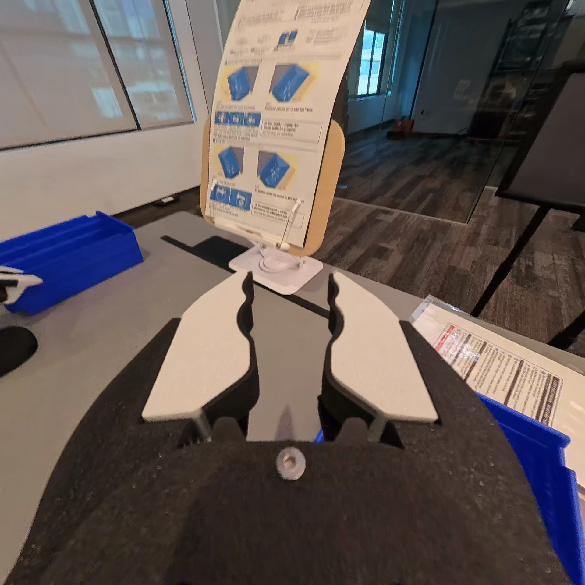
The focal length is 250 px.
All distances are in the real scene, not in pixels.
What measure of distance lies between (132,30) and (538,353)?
3.818m

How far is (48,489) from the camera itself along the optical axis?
48 mm

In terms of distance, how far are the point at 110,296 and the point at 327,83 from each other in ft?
2.086

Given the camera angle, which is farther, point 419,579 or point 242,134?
point 242,134

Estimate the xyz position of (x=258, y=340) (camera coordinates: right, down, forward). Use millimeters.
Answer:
(-68, 95, 484)

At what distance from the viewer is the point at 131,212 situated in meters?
2.838

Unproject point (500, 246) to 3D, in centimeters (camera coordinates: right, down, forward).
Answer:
(174.7, -38.8, 206.2)

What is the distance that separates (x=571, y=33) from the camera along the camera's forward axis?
2547mm

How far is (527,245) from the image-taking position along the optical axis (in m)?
2.059

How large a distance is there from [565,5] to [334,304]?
16.442ft

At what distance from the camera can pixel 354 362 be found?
0.246 feet

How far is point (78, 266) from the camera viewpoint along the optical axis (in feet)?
1.893

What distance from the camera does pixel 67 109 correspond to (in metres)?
2.196

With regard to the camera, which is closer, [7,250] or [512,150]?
[7,250]

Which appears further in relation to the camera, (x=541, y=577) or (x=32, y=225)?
(x=32, y=225)

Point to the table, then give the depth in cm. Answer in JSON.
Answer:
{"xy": [95, 332], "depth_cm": 50.9}

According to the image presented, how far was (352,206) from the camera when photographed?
2.812 meters

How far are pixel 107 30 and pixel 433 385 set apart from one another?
12.006 feet
